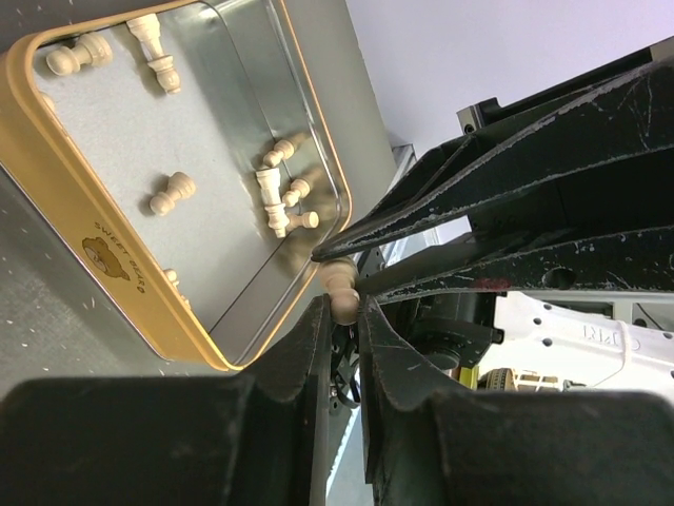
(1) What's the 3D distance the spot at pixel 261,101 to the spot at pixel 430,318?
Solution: 0.230 m.
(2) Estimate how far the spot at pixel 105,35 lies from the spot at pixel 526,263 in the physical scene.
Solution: 0.238 m.
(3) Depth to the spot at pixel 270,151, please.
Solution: 0.332 m.
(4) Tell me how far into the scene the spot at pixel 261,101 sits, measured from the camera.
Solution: 0.323 m.
